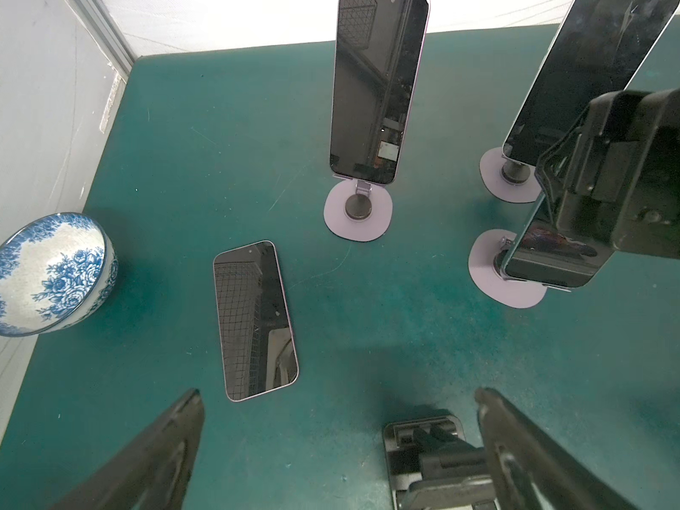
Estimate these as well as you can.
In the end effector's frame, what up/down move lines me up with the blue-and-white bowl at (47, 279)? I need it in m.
Down by 0.084 m.
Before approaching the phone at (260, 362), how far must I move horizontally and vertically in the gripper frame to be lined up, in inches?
Left by 3.0 in, then down by 5.2 in.
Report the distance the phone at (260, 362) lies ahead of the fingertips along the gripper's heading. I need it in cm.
13.7 cm.
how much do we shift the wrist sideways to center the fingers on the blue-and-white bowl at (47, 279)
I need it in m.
Left by 0.319 m.
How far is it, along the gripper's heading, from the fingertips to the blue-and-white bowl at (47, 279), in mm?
201 mm.
